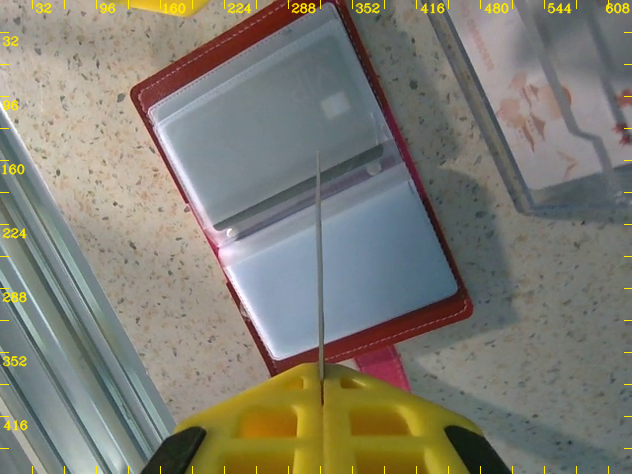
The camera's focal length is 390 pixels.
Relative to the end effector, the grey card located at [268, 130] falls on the left.
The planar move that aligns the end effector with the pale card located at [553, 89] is 3 inches right and 2 inches up.
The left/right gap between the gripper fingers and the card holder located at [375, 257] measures 1 inch right.
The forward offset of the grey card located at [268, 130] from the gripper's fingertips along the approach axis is 4 inches.
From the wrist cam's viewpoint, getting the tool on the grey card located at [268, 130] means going up.
